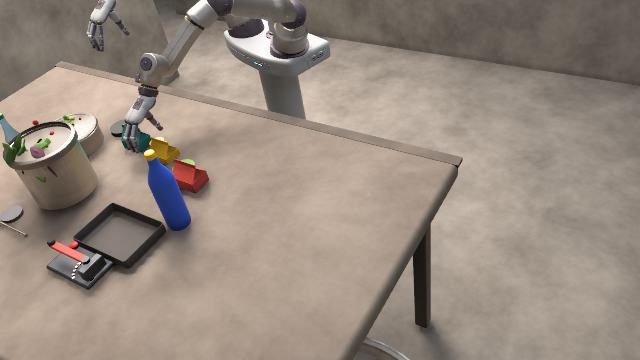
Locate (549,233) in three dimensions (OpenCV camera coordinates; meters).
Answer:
(0.999, 0.233, 2.378)

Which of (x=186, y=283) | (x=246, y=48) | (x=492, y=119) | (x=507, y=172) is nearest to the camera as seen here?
(x=186, y=283)

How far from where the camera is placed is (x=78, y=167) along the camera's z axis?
1684 mm

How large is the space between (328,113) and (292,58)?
3.684 ft

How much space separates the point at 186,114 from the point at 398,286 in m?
1.101

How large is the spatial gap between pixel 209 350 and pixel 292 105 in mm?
1428

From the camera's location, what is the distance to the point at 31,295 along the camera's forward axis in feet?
4.820

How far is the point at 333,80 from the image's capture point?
3551 millimetres

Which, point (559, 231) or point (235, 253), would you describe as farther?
point (559, 231)

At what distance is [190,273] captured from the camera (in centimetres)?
145.1

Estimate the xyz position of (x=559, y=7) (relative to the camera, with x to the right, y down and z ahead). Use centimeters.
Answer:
(132.7, -95.6, 302.6)

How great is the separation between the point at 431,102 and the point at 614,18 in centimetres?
104.6

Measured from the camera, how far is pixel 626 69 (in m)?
3.053

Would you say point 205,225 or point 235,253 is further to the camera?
point 205,225

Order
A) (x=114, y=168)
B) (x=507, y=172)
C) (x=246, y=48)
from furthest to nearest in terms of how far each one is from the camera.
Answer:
(x=507, y=172) > (x=246, y=48) > (x=114, y=168)

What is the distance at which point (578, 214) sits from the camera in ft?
7.991

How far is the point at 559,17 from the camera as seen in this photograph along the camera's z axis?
10.040ft

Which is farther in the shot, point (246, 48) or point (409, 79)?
point (409, 79)

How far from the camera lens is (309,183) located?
165.4 centimetres

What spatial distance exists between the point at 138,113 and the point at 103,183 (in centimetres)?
25.8

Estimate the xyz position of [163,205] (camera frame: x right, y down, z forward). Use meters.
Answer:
(-0.432, 0.070, 1.508)

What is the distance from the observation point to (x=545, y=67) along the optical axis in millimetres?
3290

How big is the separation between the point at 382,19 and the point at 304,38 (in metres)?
1.686
